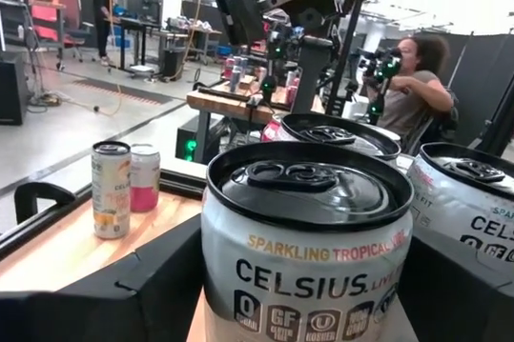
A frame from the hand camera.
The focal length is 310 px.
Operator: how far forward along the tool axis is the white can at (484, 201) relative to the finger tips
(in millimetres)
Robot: 5 mm
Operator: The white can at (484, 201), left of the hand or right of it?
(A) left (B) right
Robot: B
